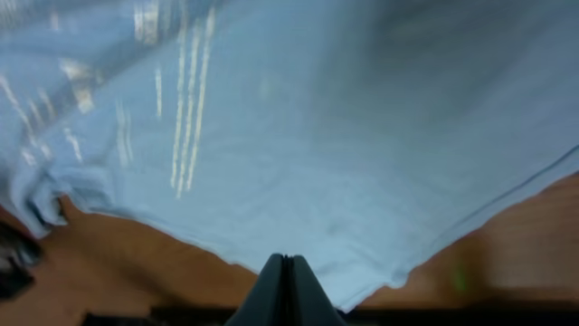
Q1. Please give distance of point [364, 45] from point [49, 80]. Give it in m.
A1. Best guess: 0.272 metres.

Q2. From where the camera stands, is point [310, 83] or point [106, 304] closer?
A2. Point [310, 83] is closer.

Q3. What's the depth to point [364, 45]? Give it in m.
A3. Estimated at 0.169 metres.

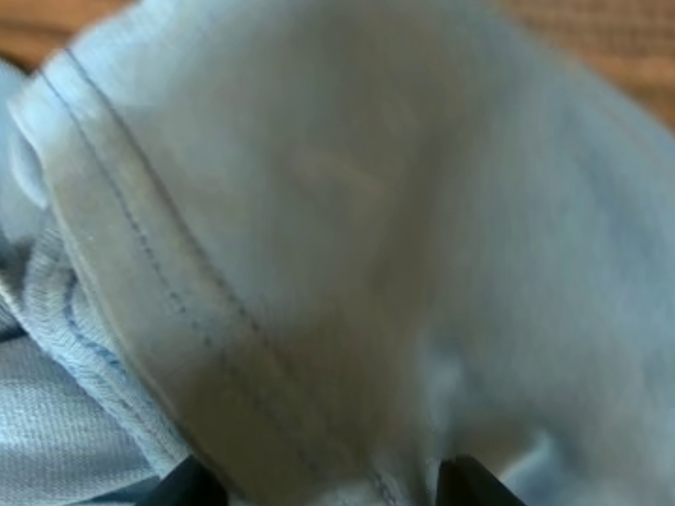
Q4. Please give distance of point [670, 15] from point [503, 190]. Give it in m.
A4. Best guess: 0.050 metres.

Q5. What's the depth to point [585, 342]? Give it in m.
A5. Estimated at 0.143 metres.

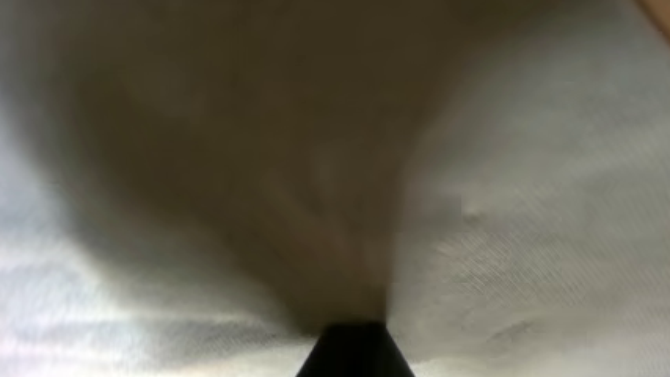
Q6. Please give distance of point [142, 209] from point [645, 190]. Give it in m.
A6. Best guess: 0.080 metres.

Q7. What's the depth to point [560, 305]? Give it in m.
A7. Estimated at 0.098 metres.

